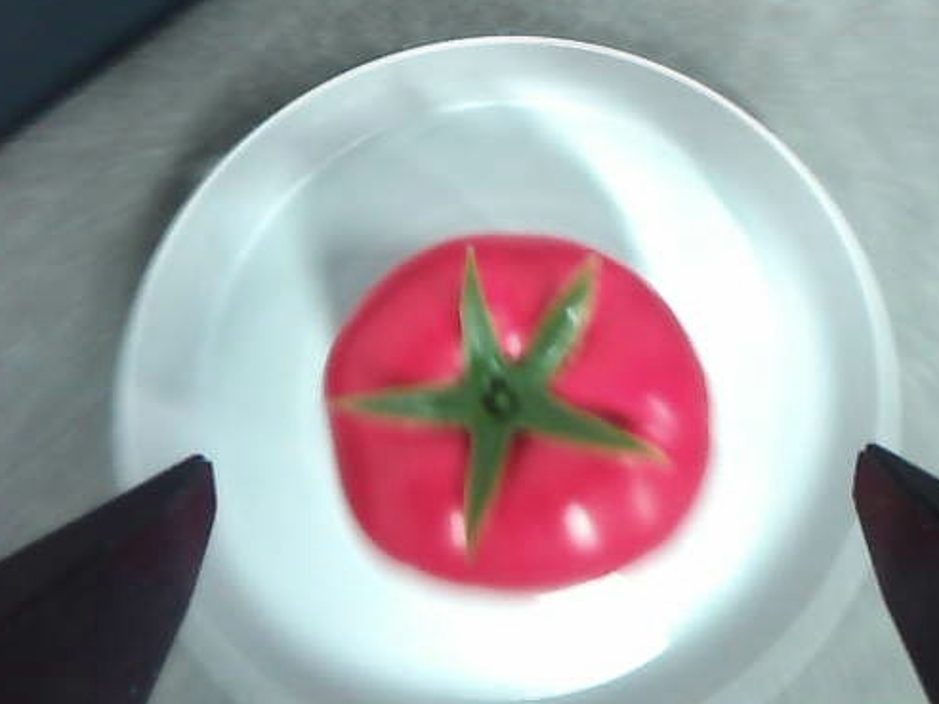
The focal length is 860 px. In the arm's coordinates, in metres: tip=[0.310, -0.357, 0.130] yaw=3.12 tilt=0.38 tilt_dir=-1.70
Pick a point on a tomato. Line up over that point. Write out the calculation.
Tomato: pixel (518, 388)
Spot straight below the gripper: (536, 429)
Offset right in the image ≈ -0.003 m
Offset up in the image ≈ 0.008 m
Image right, in the arm's axes = (cos(yaw), sin(yaw)) = (cos(3.12), sin(3.12)) = (-1.000, 0.022)
Image up, in the arm's axes = (-sin(yaw), cos(yaw)) = (-0.022, -1.000)
Move = offset right × image right + offset up × image up = -0.003 × (-1.000, 0.022) + 0.008 × (-0.022, -1.000) = (0.003, -0.008) m
Target = tip + move = (0.310, -0.357) + (0.003, -0.008) = (0.313, -0.365) m
Distance to move = √(0.003² + (-0.008)²) = 0.009 m
Lined up to begin with (within 0.02 m)? 0.009 < 0.02, so yes
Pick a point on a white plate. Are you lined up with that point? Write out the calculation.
White plate: pixel (594, 145)
Spot straight below the gripper: (536, 429)
Offset right in the image ≈ 0.018 m
Offset up in the image ≈ 0.061 m
Image right, in the arm's axes = (cos(yaw), sin(yaw)) = (cos(3.12), sin(3.12)) = (-1.000, 0.022)
Image up, in the arm's axes = (-sin(yaw), cos(yaw)) = (-0.022, -1.000)
Move = offset right × image right + offset up × image up = 0.018 × (-1.000, 0.022) + 0.061 × (-0.022, -1.000) = (-0.019, -0.061) m
Target = tip + move = (0.310, -0.357) + (-0.019, -0.061) = (0.291, -0.418) m
Distance to move = √((-0.019)² + (-0.061)²) = 0.064 m
Lined up (within 0.02 m)? 0.064 ≥ 0.02, so no
